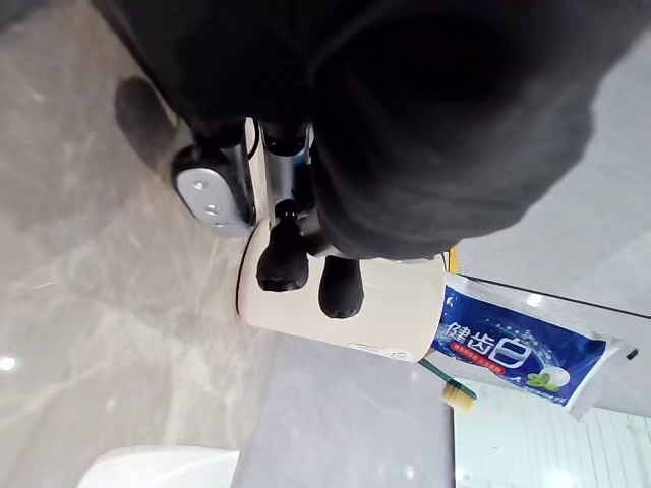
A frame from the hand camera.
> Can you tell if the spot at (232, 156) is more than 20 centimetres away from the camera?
No
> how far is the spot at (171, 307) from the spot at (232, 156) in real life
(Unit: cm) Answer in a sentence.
Between the spot at (232, 156) and the spot at (171, 307), the distance is 6.5 centimetres.
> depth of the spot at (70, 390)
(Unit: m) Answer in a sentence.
Looking through the camera, the spot at (70, 390) is about 0.082 metres away.
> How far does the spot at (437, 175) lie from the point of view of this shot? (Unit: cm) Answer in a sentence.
Measured from the camera, the spot at (437, 175) is 5.6 centimetres away.
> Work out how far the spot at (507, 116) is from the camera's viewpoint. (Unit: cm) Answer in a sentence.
The spot at (507, 116) appears at a camera distance of 4.6 centimetres.
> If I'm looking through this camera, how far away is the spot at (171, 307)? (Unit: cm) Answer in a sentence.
The z-distance from the camera to the spot at (171, 307) is 12.3 centimetres.
